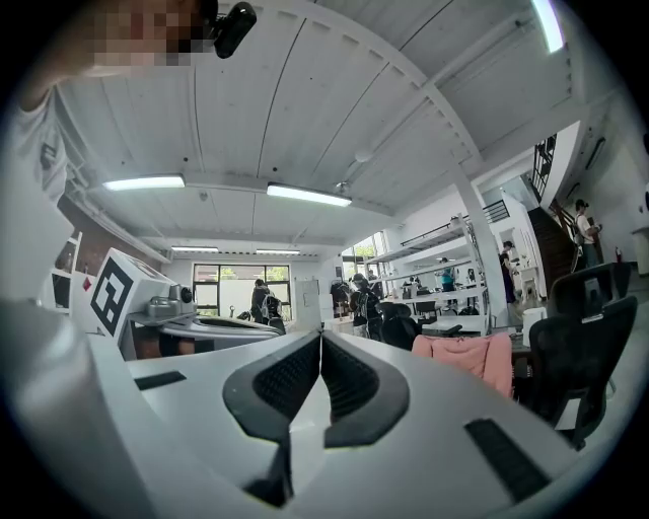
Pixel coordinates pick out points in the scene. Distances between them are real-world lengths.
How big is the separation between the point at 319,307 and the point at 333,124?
222.60 inches

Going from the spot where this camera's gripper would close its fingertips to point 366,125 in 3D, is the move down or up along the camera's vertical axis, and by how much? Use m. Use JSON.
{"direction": "up", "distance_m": 1.547}

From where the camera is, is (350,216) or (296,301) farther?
(296,301)

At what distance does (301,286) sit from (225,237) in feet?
10.610

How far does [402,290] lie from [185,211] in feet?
14.678

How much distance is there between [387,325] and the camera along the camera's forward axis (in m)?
1.268

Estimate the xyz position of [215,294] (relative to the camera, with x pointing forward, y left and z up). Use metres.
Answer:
(4.848, 3.898, -1.355)

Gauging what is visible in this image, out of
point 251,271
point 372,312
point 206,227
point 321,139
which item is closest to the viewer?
point 321,139

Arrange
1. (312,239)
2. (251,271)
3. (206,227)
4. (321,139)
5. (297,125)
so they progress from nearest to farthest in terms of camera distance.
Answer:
(297,125) < (321,139) < (206,227) < (312,239) < (251,271)

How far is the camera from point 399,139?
5.123ft

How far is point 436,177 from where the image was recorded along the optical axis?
7.338 ft

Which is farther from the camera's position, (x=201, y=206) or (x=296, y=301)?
(x=296, y=301)

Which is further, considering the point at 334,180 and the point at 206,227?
the point at 206,227

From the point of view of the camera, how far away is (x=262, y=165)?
182.4 centimetres

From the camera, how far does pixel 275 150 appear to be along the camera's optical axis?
163.0 cm

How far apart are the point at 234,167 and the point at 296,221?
6.149 feet

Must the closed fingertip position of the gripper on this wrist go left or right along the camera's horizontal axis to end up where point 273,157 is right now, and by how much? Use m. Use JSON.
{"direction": "left", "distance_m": 0.635}

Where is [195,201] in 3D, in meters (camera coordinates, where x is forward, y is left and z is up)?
(2.186, 2.272, 0.996)

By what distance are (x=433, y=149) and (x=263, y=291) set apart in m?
3.591

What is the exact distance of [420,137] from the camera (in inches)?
58.78

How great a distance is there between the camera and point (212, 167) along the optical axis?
1653mm

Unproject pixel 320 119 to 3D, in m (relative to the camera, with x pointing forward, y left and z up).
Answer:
(1.305, 0.023, 1.460)

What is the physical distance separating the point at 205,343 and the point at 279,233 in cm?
413.1

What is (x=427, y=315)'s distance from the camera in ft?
6.747

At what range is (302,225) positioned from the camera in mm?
3713

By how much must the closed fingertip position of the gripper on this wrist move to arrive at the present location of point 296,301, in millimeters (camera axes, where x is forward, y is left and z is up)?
(5414, 972, -1589)

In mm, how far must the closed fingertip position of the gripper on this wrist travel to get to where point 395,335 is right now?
1455
